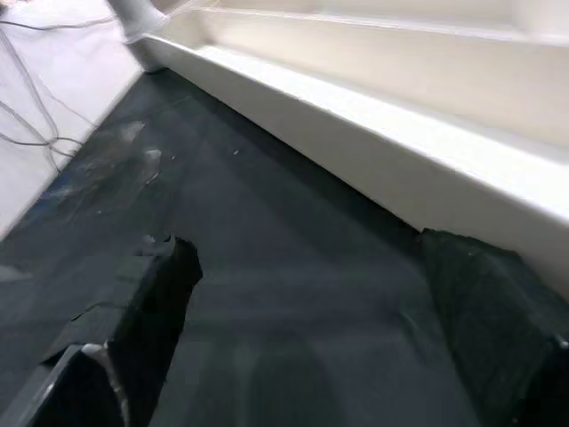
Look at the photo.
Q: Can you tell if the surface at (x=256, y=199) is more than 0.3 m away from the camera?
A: No.
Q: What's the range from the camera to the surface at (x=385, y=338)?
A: The camera is 0.111 m from the surface at (x=385, y=338).
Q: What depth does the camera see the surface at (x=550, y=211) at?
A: Approximately 0.068 m.
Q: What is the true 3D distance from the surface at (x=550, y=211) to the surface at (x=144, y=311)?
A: Somewhere around 0.079 m.
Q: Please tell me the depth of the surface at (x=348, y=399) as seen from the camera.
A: 0.103 m or so.
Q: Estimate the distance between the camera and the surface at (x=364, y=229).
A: Somewhere near 0.143 m.
